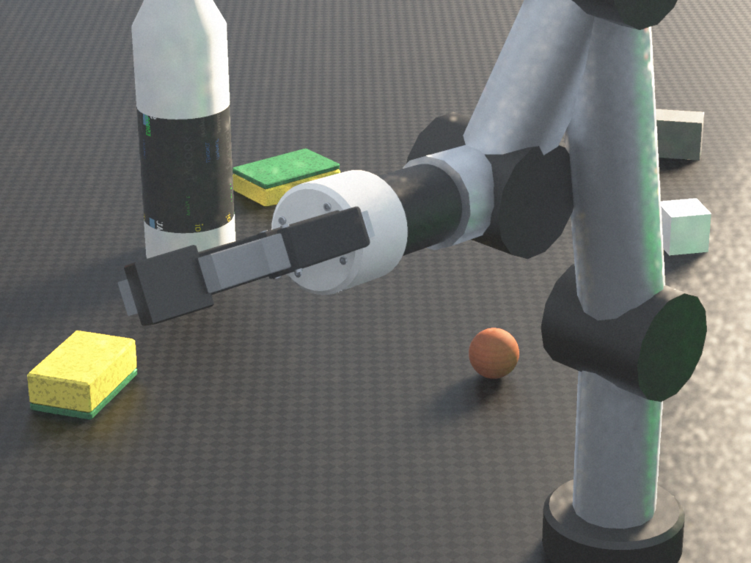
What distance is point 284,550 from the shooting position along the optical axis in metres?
1.306

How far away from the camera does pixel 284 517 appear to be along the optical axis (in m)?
1.348

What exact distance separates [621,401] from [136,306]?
414 mm

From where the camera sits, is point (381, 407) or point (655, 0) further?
point (381, 407)

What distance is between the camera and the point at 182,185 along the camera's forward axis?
67.73 inches

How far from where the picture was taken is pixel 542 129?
3.685 feet

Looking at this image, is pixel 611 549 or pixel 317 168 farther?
pixel 317 168

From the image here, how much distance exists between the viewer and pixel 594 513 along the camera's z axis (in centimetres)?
126.7

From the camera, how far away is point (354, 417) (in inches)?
58.56

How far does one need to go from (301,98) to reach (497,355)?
786 mm

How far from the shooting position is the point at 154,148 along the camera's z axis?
1713 mm

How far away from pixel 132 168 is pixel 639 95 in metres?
0.993

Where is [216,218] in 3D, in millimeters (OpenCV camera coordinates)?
(-152, -61, 1747)

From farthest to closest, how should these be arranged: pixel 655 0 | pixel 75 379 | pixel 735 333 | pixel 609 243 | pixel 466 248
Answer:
pixel 466 248 > pixel 735 333 > pixel 75 379 > pixel 609 243 > pixel 655 0

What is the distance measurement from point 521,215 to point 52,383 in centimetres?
51.0

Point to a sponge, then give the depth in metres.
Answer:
[82,374], 1.485 metres

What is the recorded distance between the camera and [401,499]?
1.370 meters

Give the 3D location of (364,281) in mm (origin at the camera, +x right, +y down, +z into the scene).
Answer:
(-6, 0, 1037)

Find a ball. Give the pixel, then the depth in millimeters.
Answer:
(493,353), 1523 millimeters
